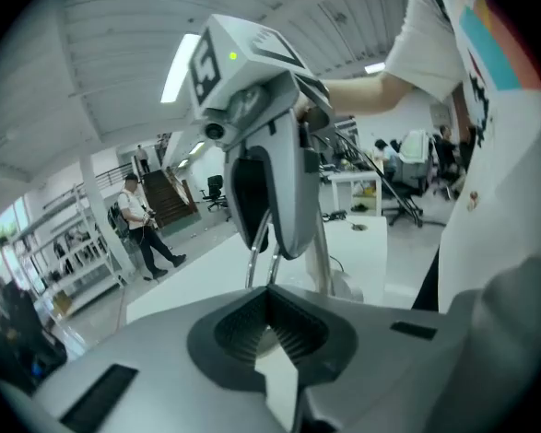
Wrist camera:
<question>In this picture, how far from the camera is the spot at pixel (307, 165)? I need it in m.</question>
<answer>0.092 m</answer>
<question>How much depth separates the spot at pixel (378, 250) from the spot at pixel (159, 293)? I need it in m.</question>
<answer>0.064 m</answer>
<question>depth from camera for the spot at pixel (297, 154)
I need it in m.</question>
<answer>0.087 m</answer>
